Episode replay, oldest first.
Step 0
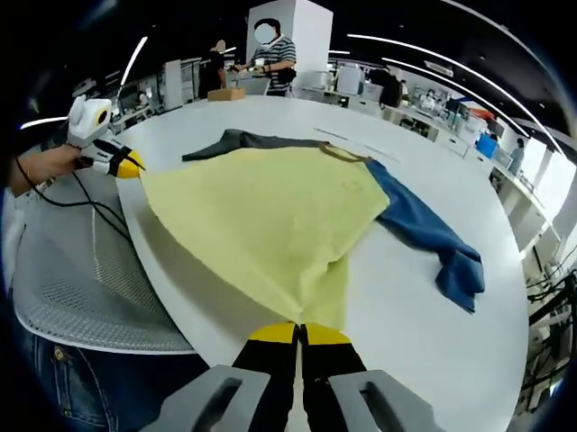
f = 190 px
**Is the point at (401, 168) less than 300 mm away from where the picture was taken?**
No

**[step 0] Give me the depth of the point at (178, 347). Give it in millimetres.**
128 mm

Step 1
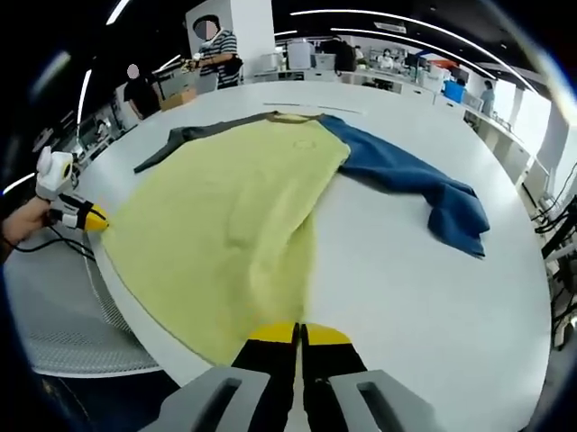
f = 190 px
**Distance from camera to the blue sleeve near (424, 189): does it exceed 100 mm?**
Yes

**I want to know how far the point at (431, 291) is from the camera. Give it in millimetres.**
114 mm

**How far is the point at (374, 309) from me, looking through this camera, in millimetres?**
116 mm

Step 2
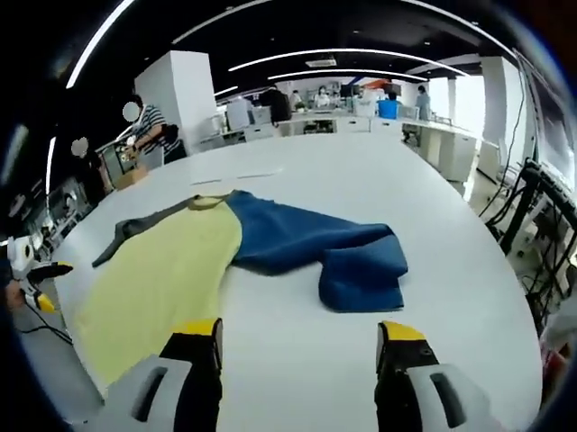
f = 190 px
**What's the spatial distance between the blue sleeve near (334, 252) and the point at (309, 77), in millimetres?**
6302 mm

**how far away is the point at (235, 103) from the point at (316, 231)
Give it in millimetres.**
2579 mm

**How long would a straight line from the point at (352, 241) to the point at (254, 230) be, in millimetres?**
124 mm

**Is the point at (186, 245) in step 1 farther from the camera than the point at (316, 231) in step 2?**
No

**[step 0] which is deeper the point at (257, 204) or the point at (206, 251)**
The point at (257, 204)

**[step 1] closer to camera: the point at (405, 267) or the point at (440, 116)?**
The point at (405, 267)

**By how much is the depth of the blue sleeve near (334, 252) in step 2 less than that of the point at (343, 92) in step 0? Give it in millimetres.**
1770 mm

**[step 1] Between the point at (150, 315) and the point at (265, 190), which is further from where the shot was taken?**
The point at (265, 190)

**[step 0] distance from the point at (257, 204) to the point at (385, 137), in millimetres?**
600 mm

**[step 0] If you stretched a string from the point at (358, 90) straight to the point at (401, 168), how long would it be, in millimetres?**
2275 mm

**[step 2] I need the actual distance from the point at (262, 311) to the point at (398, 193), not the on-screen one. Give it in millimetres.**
296 mm

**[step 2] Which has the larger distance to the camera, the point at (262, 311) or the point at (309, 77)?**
The point at (309, 77)

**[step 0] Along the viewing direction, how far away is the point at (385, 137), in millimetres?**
588 mm

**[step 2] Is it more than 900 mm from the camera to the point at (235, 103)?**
Yes

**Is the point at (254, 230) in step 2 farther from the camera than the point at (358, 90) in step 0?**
No

